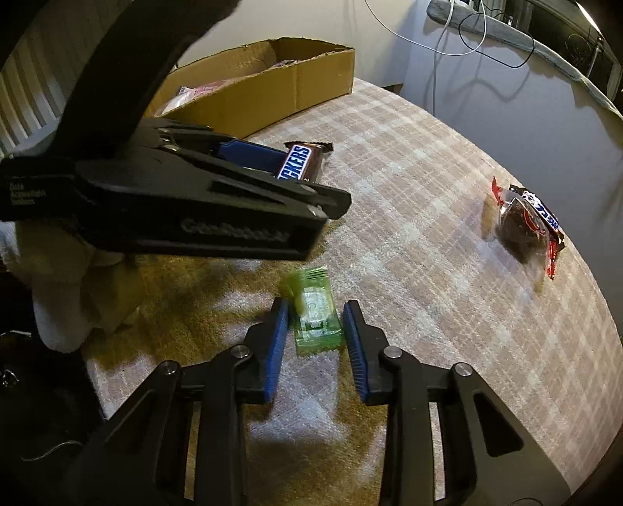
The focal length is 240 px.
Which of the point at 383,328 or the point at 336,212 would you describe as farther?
the point at 336,212

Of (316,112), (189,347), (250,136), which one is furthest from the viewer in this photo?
(316,112)

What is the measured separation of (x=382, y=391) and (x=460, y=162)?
220 millimetres

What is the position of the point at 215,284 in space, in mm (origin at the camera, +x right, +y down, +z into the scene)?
(-58, 23, 134)

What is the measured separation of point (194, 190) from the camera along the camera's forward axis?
61 mm

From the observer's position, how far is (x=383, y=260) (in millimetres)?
143

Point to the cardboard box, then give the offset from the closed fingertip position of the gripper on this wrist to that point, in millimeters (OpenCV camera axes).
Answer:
(292,85), offset (-20, -193, 68)

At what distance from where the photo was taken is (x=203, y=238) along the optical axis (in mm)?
68

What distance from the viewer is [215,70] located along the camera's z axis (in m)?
0.26

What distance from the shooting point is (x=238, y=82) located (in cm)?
15.6

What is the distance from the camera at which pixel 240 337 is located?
0.387 ft

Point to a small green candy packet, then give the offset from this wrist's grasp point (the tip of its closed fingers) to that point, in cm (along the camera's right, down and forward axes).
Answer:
(317, 318), offset (0.2, 0.0, -1.2)

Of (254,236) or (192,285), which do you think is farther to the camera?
(192,285)

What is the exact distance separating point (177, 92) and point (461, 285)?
0.38 m

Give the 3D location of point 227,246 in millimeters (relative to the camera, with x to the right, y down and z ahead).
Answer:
(-27, 0, 75)

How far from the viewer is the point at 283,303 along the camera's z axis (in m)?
0.11

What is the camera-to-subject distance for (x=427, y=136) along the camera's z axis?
21.2 centimetres

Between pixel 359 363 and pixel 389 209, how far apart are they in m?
0.12

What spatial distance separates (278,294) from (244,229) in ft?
0.21
